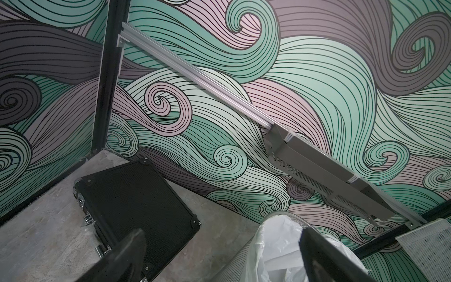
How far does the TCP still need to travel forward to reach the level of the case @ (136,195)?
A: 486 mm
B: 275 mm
B

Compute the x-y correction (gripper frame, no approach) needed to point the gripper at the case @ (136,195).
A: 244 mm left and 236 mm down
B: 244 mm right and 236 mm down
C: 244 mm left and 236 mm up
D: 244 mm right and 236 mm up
A

